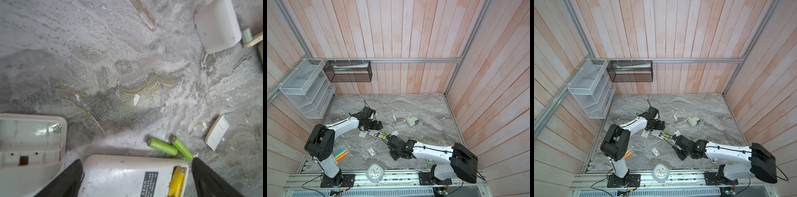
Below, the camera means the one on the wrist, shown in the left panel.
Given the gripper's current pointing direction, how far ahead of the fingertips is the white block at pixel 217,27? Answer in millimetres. I'd say 89mm.
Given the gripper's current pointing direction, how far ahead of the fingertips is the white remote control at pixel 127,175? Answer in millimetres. I'd say 12mm.
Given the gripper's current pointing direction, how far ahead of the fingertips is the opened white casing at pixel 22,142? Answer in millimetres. I'd say 10mm.
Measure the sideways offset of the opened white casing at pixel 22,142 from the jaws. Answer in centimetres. Probably 9.7cm to the left.
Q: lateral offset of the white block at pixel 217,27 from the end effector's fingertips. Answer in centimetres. Close to 9.7cm to the right.
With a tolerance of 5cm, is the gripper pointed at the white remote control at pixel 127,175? yes
